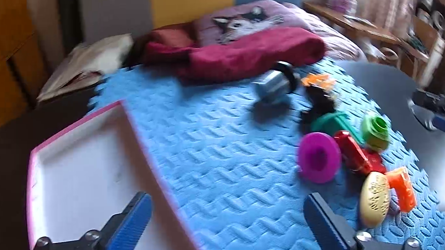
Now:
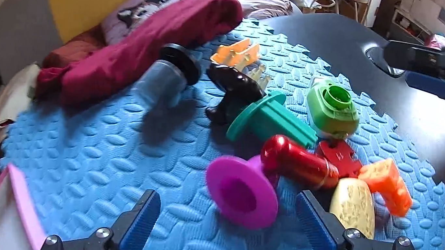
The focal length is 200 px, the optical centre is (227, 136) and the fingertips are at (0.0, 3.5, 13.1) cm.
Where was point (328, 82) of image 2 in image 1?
[376, 115]
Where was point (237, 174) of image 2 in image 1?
[321, 143]
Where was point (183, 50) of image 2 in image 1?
[291, 68]
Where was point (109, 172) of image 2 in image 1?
[225, 130]
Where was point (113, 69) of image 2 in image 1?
[231, 64]
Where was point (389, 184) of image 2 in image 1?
[401, 182]
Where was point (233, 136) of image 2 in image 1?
[314, 129]
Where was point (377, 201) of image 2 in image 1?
[393, 198]
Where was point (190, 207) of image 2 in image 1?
[281, 163]
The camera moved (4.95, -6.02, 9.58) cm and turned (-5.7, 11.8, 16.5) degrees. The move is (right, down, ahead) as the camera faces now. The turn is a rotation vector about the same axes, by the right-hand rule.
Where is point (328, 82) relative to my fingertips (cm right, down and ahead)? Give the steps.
In image 1: (376, 115)
Lens distortion: too large to triangulate
Depth ≈ 18.5 cm
Right of the camera ≈ 10.7 cm
Down from the camera ≈ -5.8 cm
From the fingertips = (right, down, depth) − fingertips = (10.7, -5.8, 18.5) − (0.0, 3.5, 13.1) = (10.7, -9.3, 5.4) cm
Would closing now pinch that exact spot? no
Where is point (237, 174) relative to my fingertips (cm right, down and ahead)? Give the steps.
In image 1: (321, 143)
Lens distortion: small
Without the rotation = (321, 143) rotated by (5.7, -11.8, -16.5) degrees = (271, 104)
Parallax in y = 104 − 174 = -70 px
Pixels from centre = 104 − 136 = -32 px
Depth = (focal length × move down − pixels from centre × move ahead) / parallax = (200 × (-6.02) − (-32) × 9.58) / (-70) = (-1204 − (-306.56)) / (-70) = -897.44 / (-70) = 12.8 cm
Right of the camera = (x − centre x) × depth / focal length = (237 − 227) × 12.8 / 200 = 0.6 cm
Down from the camera = (y − centre y) × depth / focal length = (174 − 136) × 12.8 / 200 = 2.4 cm
From the fingertips = (right, down, depth) − fingertips = (0.6, 2.4, 12.8) − (0.0, 3.5, 13.1) = (0.6, -1.1, -0.3) cm
Would closing now pinch that exact spot? maybe
